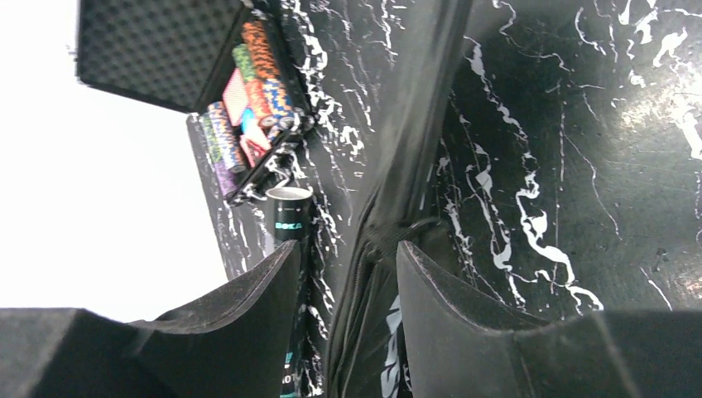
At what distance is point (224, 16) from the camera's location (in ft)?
1.828

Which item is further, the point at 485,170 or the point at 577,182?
the point at 485,170

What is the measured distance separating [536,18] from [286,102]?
32.6 centimetres

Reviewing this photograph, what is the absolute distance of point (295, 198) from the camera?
51.2 centimetres

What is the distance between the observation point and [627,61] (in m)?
0.249

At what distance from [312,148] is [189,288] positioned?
52.9 centimetres

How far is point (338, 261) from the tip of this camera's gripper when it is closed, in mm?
375

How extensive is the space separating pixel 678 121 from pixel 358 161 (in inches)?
12.16

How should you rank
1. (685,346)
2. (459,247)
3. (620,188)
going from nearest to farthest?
1. (685,346)
2. (620,188)
3. (459,247)

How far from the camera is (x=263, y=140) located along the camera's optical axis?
0.584 meters

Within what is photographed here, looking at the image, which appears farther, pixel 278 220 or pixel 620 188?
pixel 278 220

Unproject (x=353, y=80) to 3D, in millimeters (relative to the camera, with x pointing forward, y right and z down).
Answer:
(450, 2, -153)

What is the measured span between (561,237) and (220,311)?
0.299m

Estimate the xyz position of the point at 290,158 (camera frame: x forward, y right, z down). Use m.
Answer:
(0.576, -0.099, -0.071)

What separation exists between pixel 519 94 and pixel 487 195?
93mm

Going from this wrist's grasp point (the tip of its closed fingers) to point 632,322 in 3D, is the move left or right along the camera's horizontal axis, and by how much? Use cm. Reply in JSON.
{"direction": "right", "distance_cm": 2.8}

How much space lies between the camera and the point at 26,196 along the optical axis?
711mm

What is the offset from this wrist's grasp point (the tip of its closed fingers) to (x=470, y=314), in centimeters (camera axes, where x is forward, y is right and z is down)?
(-7.5, 2.6, 0.3)

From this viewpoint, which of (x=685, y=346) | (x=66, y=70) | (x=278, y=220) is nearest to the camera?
(x=685, y=346)

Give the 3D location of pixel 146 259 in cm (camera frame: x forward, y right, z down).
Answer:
(80.3, -46.5, 12.7)

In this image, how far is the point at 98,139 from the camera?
32.42 inches

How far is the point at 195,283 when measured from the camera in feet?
2.792

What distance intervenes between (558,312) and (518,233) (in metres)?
0.074

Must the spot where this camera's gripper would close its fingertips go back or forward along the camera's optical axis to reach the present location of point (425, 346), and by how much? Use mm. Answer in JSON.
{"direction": "back", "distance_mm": 59}

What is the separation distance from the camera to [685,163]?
9.21 inches

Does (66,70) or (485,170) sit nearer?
(485,170)

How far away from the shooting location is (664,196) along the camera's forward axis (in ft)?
0.800
